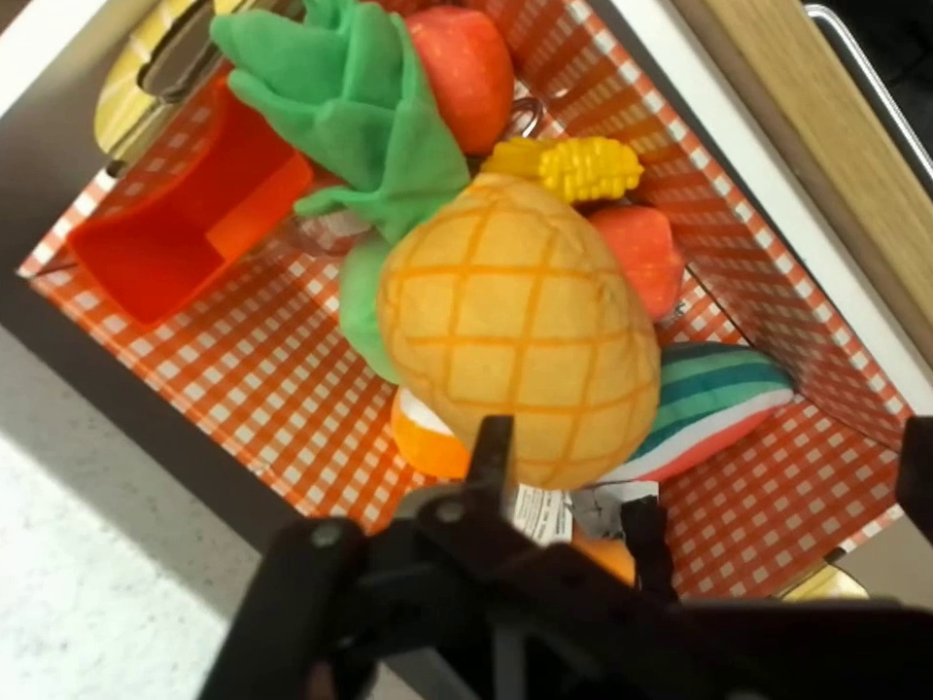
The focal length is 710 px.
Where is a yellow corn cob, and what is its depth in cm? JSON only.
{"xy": [584, 171], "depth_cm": 23.3}
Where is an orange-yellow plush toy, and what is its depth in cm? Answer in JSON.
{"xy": [523, 320], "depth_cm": 19.0}
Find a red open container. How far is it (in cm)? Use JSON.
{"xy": [197, 234], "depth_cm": 24.7}
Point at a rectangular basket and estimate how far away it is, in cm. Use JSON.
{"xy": [260, 370], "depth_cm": 26.2}
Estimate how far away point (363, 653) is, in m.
0.109
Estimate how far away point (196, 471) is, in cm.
22.1
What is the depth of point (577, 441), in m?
0.202
